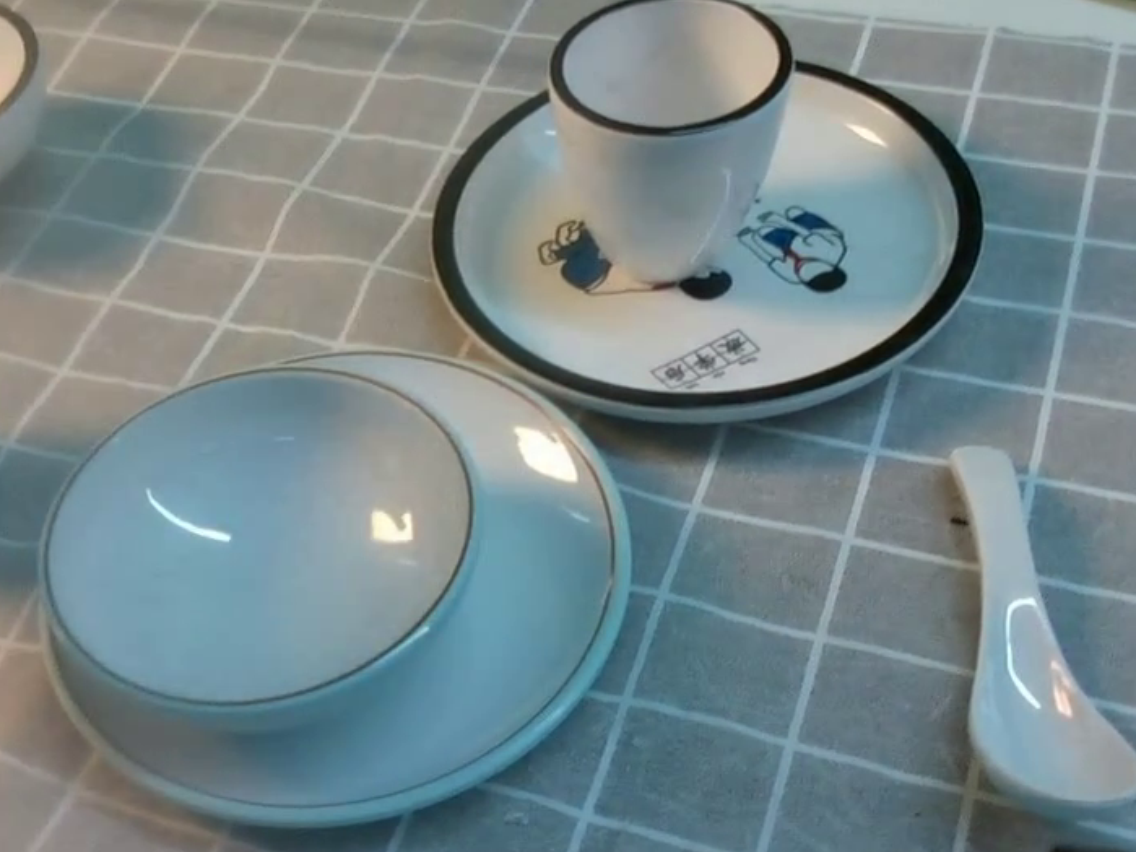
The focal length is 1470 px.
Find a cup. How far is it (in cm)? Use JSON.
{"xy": [673, 62], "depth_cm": 50.2}
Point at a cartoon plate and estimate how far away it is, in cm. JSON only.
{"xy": [738, 343], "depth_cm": 51.2}
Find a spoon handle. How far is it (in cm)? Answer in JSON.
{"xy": [984, 469], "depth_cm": 46.6}
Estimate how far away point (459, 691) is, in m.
0.433
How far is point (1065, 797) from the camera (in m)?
0.396
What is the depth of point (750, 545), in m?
0.466
